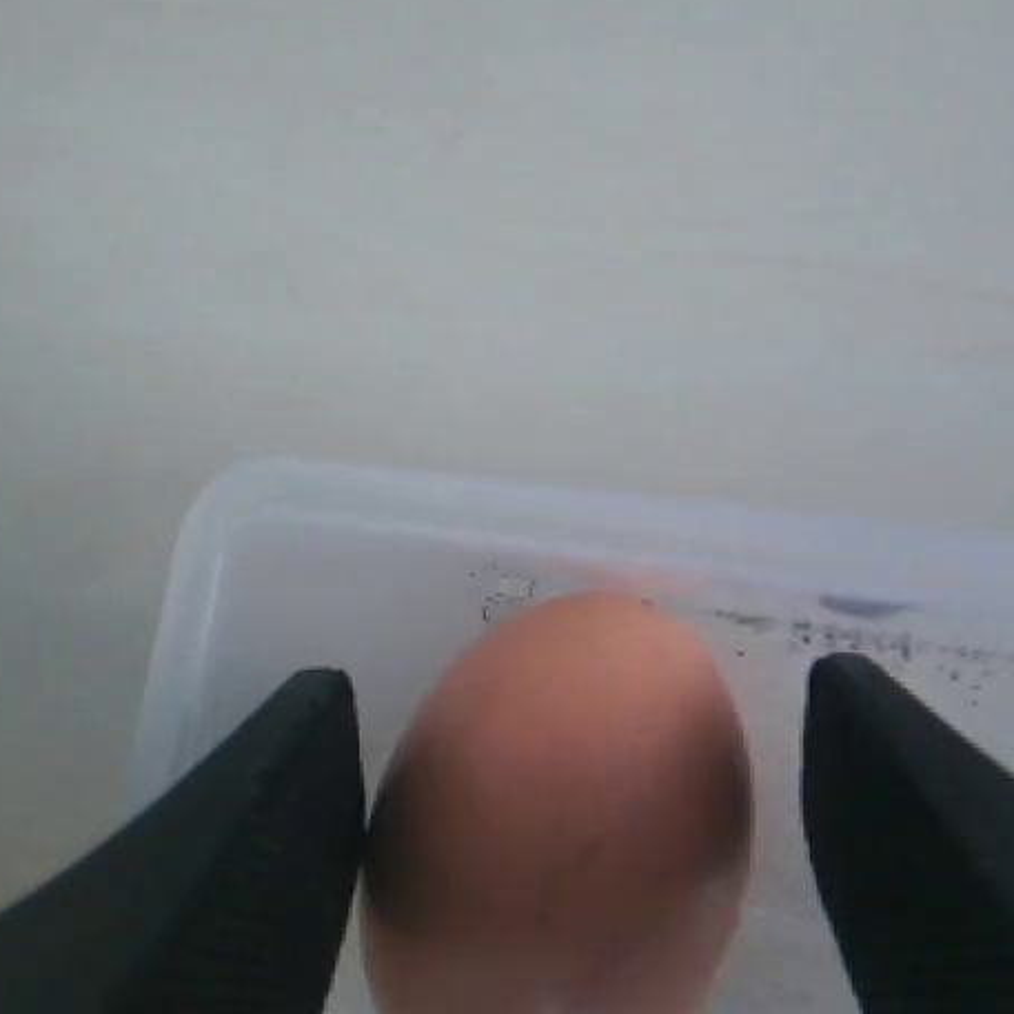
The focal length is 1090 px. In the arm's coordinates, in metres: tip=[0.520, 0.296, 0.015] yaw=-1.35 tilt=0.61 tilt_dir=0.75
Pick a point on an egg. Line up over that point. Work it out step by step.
Egg: pixel (560, 802)
Going straight down, the gripper lands at: (580, 747)
Error right in the image ≈ 0.004 m
Error up in the image ≈ -0.004 m
Image right, in the arm's axes = (cos(yaw), sin(yaw)) = (cos(-1.35), sin(-1.35)) = (0.219, -0.976)
Image up, in the arm's axes = (-sin(yaw), cos(yaw)) = (0.976, 0.219)
Move = error right * image right + error up * image up = 0.004 * (0.219, -0.976) + (-0.004) * (0.976, 0.219) = (-0.003, -0.005) m
New position = tip + move = (0.520, 0.296) + (-0.003, -0.005) = (0.517, 0.291) m
Length of the move = sqrt((-0.003)^2 + (-0.005)^2) = 0.006 m
Already lined up (within 0.02 m)? 0.006 < 0.02, so yes
